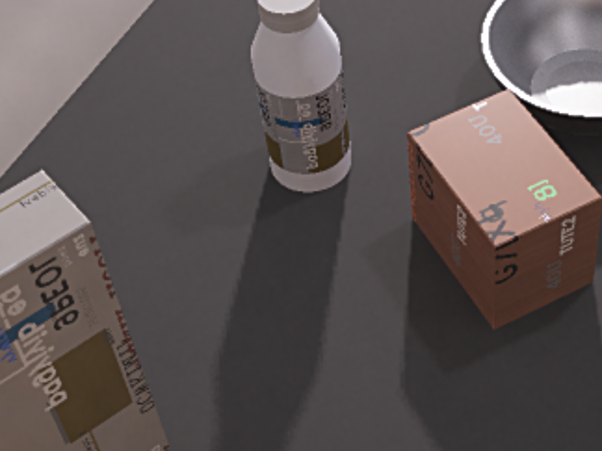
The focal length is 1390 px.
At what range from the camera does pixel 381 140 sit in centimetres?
79.6

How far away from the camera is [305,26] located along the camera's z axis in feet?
2.28

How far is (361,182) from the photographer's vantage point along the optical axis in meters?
0.78

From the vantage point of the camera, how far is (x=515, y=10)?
80.6 centimetres

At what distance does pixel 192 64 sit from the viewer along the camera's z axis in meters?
0.85

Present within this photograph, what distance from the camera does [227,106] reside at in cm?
82.5

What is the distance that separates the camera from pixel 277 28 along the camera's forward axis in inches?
27.36
